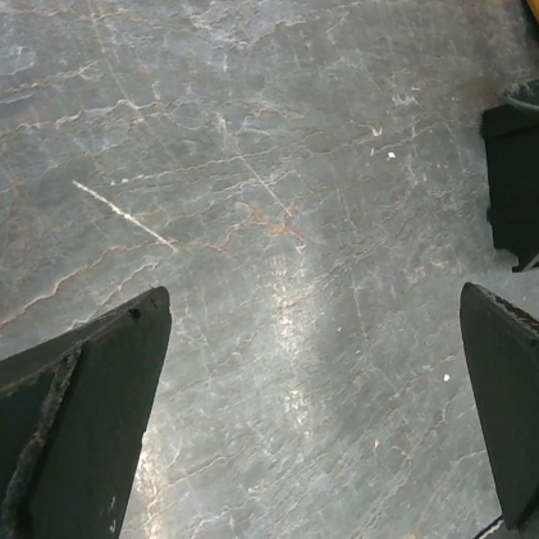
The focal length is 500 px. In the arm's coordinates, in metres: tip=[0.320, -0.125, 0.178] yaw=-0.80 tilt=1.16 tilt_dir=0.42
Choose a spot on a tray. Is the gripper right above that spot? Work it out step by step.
Tray: at (530, 187)
Where the gripper would land: (129, 309)
Gap right in the image: about 0.352 m
Gap up in the image: about 0.118 m
Image right, in the arm's axes = (cos(yaw), sin(yaw)) = (cos(-0.80), sin(-0.80)) = (0.697, -0.717)
Image up, in the arm's axes = (-sin(yaw), cos(yaw)) = (0.717, 0.697)
Move = gap right * image right + gap up * image up = 0.352 * (0.697, -0.717) + 0.118 * (0.717, 0.697) = (0.330, -0.170) m
Goal = tip + move = (0.320, -0.125) + (0.330, -0.170) = (0.650, -0.295) m
Length of the move = sqrt(0.330^2 + (-0.170)^2) = 0.371 m
Lined up (within 0.02 m)? 0.371 >= 0.02, so no
